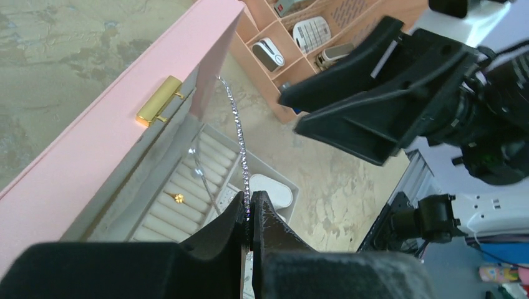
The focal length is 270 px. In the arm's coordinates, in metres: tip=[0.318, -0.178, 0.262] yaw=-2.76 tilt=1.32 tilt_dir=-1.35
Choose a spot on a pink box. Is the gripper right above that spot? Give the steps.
Pink box: at (45, 199)
Where the gripper would land: (171, 236)
Offset right in the image ≈ -0.090 m
Offset up in the image ≈ -0.012 m (measured parallel to the ground, though from here the point appears above the landing spot)
Image right, in the arm's axes = (cos(yaw), sin(yaw)) = (cos(-2.76), sin(-2.76)) = (-0.928, -0.372)
Image up, in the arm's axes = (-sin(yaw), cos(yaw)) = (0.372, -0.928)
Move = offset right × image right + offset up × image up = -0.090 × (-0.928, -0.372) + (-0.012) × (0.372, -0.928) = (0.079, 0.045) m
New position = tip + move = (0.318, -0.178) + (0.079, 0.045) = (0.397, -0.133) m
Length of the move = √(0.079² + 0.045²) = 0.091 m
Lined up (within 0.02 m)? 0.091 ≥ 0.02, so no
